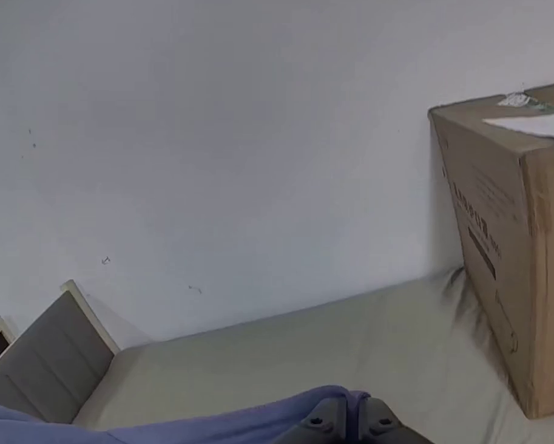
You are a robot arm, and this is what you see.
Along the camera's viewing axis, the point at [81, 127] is 110.2 centimeters out.
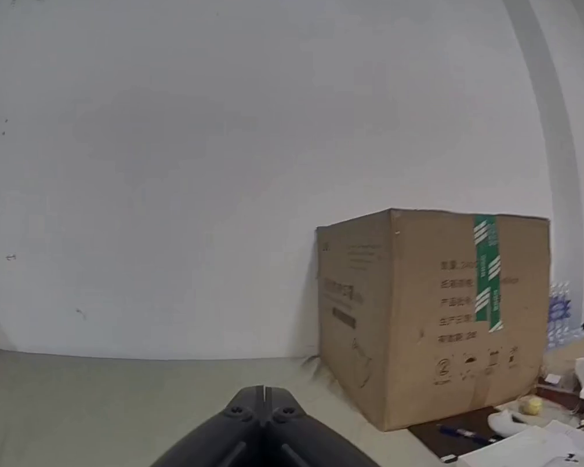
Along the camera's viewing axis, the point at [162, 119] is 117.3 centimeters out.
